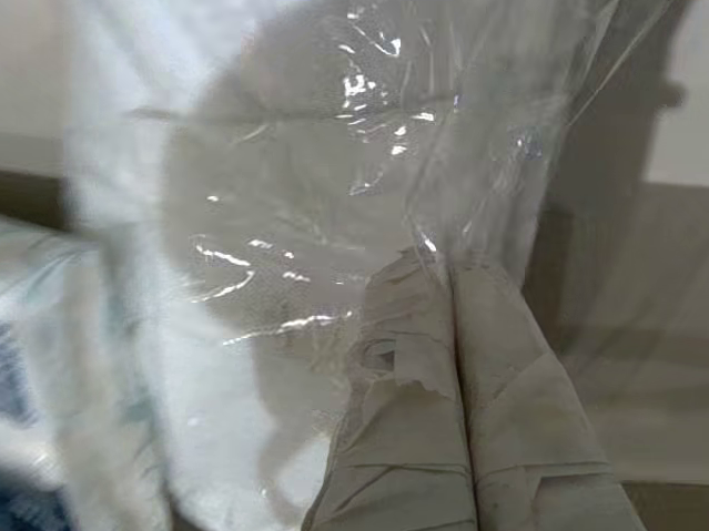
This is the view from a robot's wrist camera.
- I want to know how far pixel (52, 302) is from the camera. Report lengths in cm.
- In this image, the depth of pixel (52, 302) is roughly 16.3 cm.
- Check which of pixel (14, 462) and pixel (674, 185) is farther from the camera.
- Of pixel (14, 462) and pixel (674, 185), the camera is farther from pixel (14, 462).
- Which object, pixel (59, 480) or pixel (665, 176), has more distance to the camera?
- In terms of distance to the camera, between pixel (59, 480) and pixel (665, 176) the larger belongs to pixel (59, 480).
- Find the depth of pixel (48, 106). Report lengths in cm.
- The distance between the lens and pixel (48, 106) is 18.8 cm.
- Report the point-to-point distance between pixel (48, 106) and pixel (59, 480). Report lengths in cm.
- From pixel (48, 106) to pixel (59, 480) it is 9.4 cm.
- Estimate, in the real 3D scene, the distance from pixel (14, 462) to pixel (52, 302). Report lengths in cm.
- The distance from pixel (14, 462) to pixel (52, 302) is 4.6 cm.
